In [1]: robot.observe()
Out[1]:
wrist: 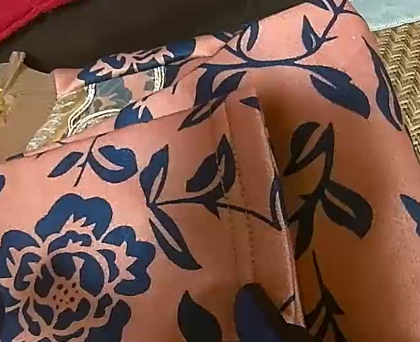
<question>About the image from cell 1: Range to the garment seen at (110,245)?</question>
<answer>Approx. 5.2 inches</answer>
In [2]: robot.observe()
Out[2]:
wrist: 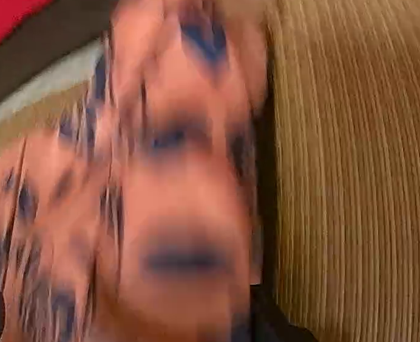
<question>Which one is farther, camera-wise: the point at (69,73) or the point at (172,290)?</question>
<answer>The point at (69,73)</answer>
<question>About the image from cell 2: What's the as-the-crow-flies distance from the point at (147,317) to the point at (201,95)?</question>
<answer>Approx. 2.7 inches</answer>
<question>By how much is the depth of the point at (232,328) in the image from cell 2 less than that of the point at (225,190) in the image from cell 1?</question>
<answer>1.6 inches</answer>
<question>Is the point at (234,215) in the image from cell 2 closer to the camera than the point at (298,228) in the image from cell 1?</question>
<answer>Yep</answer>
